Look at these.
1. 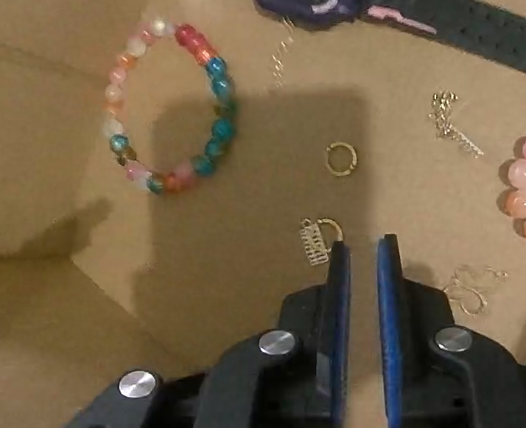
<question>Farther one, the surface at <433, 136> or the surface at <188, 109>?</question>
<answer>The surface at <188, 109> is the more distant one.</answer>
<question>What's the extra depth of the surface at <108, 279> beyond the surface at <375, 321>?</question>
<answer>by 7.3 cm</answer>
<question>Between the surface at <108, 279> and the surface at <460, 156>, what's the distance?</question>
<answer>Close to 19.1 cm.</answer>
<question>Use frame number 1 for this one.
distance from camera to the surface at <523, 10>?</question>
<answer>Depth: 13.4 cm.</answer>
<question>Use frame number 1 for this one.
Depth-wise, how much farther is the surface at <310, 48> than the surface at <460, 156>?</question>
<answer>About 2.8 cm further away.</answer>
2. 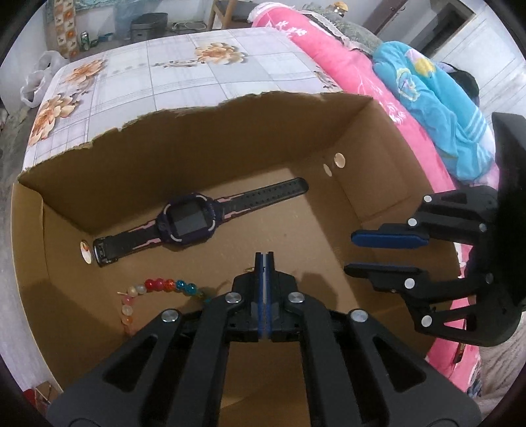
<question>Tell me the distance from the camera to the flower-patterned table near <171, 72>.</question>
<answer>Maybe 24.0 cm.</answer>
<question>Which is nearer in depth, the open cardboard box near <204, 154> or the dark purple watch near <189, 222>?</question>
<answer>It looks like the open cardboard box is nearer.</answer>
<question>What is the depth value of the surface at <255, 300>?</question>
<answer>The surface at <255, 300> sits about 7.9 cm away.</answer>
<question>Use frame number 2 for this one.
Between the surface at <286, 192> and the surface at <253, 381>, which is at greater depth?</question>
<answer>The surface at <286, 192>, I'd say.</answer>
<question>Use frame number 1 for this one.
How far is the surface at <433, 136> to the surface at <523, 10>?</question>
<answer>approx 6.0 cm</answer>
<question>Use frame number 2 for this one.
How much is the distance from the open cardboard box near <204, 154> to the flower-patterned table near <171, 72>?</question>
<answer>roughly 23.0 cm</answer>
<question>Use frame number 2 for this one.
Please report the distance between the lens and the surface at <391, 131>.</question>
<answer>16.0 cm or so.</answer>
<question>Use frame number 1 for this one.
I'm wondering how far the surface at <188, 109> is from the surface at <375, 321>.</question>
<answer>Just about 12.6 cm.</answer>
